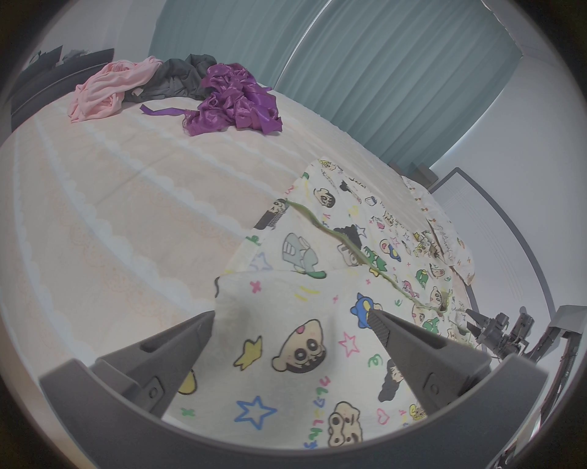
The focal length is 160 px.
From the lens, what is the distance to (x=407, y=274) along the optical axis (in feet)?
0.833

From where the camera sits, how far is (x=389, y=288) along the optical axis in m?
0.191

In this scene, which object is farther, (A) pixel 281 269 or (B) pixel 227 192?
(B) pixel 227 192

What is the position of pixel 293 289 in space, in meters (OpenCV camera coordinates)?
(0.001, 0.048, 0.135)

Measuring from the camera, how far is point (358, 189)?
0.342 metres

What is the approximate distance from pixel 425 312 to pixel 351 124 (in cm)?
147.1

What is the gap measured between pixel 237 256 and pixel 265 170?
0.478 ft

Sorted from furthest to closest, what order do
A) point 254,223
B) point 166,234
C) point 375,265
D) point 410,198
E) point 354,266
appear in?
1. point 410,198
2. point 375,265
3. point 354,266
4. point 254,223
5. point 166,234

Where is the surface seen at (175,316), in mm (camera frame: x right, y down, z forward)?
(-76, 53, 81)

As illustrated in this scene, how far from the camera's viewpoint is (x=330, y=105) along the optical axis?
1071 mm

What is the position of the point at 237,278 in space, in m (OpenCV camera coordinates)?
(-0.043, 0.034, 0.117)

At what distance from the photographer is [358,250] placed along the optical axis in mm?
195

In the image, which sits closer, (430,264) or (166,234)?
(166,234)

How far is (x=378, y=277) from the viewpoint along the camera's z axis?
191 mm

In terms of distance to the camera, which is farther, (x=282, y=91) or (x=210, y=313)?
(x=282, y=91)

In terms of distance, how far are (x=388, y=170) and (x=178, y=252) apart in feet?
3.857

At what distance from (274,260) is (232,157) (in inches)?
6.52

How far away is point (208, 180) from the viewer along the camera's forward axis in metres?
0.162

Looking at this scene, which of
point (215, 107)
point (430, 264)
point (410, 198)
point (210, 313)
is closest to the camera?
point (210, 313)

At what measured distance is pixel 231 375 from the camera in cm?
7.5

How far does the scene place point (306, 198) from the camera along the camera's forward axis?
20.3 centimetres

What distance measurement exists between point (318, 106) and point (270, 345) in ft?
5.068

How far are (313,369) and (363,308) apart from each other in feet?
0.289
